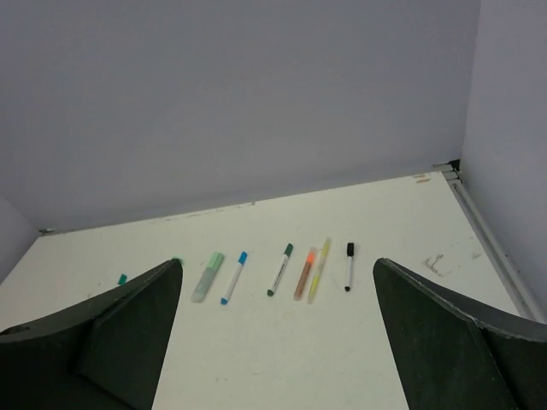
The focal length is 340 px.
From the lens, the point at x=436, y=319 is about 3.6 inches away.
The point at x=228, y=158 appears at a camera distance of 31.4 inches.
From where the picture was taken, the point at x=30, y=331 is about 2.7 inches away.
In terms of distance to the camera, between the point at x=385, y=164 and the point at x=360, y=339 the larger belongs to the point at x=385, y=164.
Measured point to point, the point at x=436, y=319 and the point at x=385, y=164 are 29.4 inches apart.
